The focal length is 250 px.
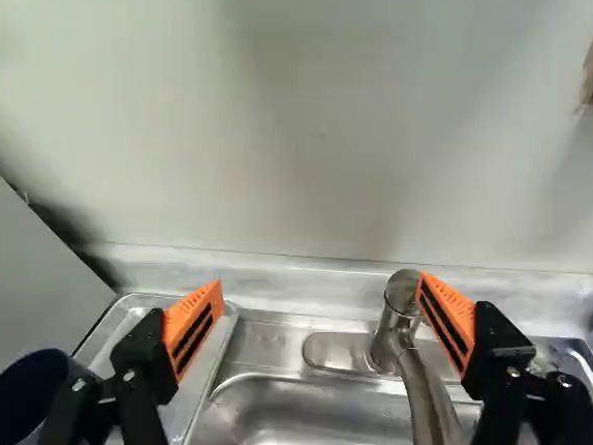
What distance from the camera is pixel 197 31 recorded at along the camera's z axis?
0.767 feet

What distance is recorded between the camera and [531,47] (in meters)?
0.186

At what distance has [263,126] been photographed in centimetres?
28.0

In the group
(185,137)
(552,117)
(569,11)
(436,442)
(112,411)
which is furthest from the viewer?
(185,137)

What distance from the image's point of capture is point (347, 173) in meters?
0.296

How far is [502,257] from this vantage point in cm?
33.4

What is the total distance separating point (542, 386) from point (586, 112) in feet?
0.872

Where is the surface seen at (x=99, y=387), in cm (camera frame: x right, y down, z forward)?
(-8.4, 7.1, 11.0)

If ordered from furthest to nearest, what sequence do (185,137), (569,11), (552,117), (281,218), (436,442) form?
(281,218)
(185,137)
(552,117)
(569,11)
(436,442)

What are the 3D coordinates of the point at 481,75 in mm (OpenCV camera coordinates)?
(164, -131, 206)

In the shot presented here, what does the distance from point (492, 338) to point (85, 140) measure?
1.505ft

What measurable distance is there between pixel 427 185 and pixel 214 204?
0.949ft

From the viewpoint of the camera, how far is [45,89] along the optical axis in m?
0.303

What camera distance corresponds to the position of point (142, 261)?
0.461 meters

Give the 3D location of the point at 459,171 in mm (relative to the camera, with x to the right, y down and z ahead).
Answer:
(185, -58, 266)

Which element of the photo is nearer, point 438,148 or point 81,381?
point 81,381

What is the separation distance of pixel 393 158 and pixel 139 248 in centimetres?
45.3

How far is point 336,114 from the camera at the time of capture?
25.5 cm

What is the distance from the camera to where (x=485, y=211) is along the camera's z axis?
0.961ft

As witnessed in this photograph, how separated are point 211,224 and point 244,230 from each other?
53mm

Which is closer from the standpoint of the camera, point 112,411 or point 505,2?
point 112,411

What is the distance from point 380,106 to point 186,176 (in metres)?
0.260

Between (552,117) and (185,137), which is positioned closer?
(552,117)
